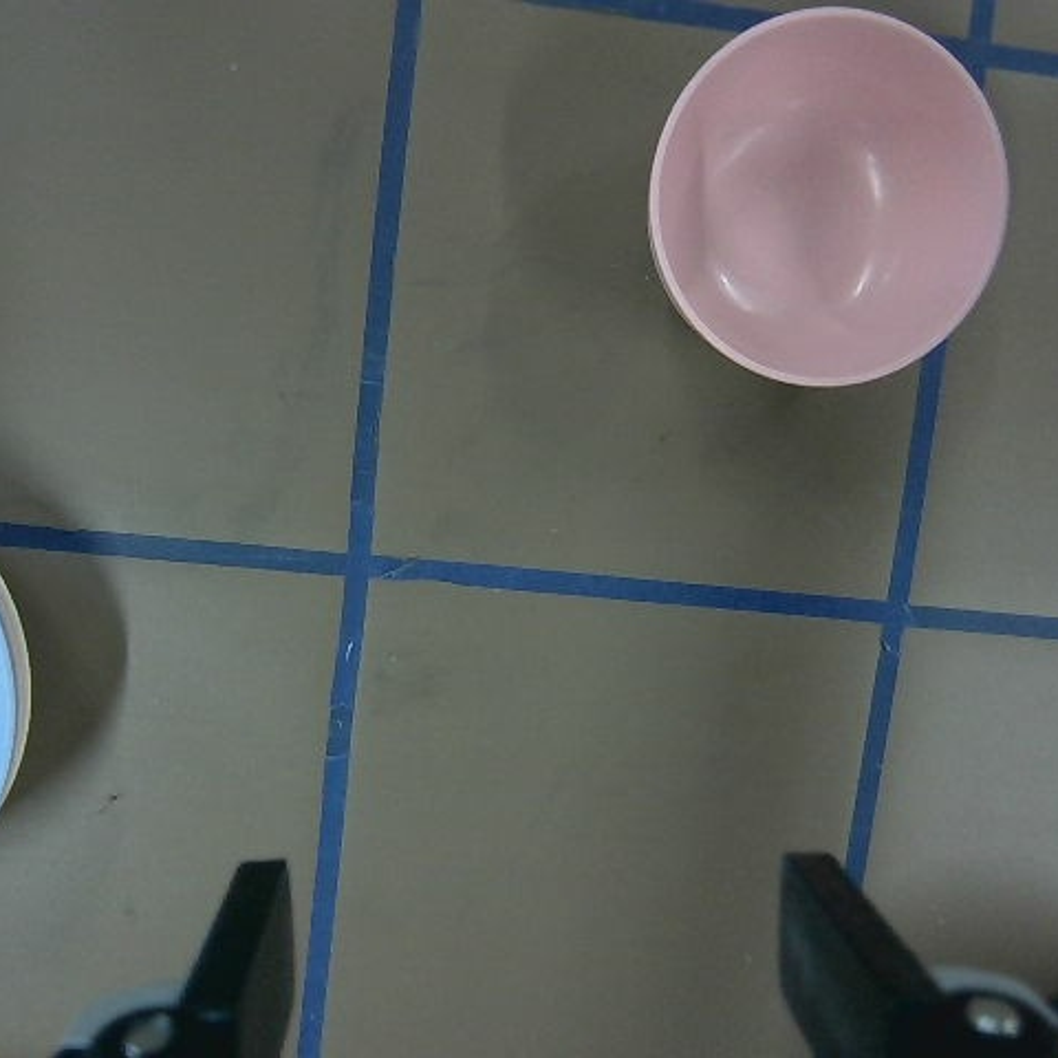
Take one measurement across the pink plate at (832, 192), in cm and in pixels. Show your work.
Actual size ≈ 13.4 cm
Opposite edges: (669, 117), (988, 276)
Size in pixels = √((988 − 669)² + (276 − 117)²) = 356 px
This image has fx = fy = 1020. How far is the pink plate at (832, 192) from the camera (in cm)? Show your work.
Distance from the camera = focal length × actual size ÷ size in pixels = 1020 × 13.4 ÷ 356 = 38.4 cm
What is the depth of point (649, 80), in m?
0.42
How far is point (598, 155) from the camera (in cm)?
41.8
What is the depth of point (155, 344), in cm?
41.5
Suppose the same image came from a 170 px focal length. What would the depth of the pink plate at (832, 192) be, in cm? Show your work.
Distance from the camera = focal length × actual size ÷ size in pixels = 170 × 13.4 ÷ 356 = 6.4 cm
